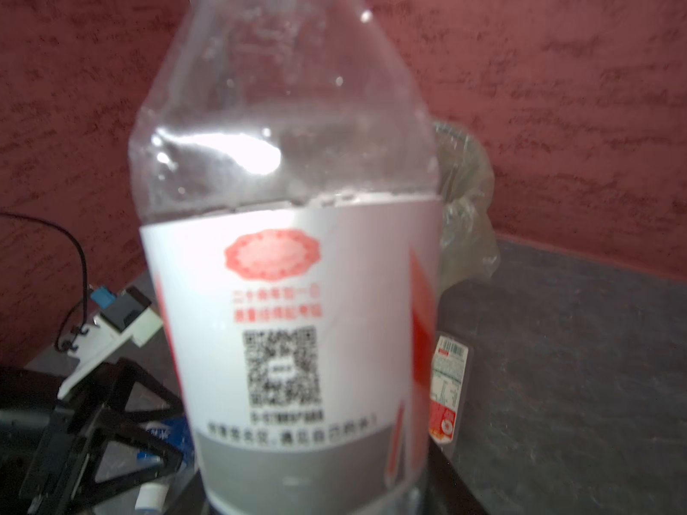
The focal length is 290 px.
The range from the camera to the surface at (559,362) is 45.0 cm.
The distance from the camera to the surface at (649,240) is 53.4 cm.
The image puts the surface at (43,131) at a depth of 48.2 cm.
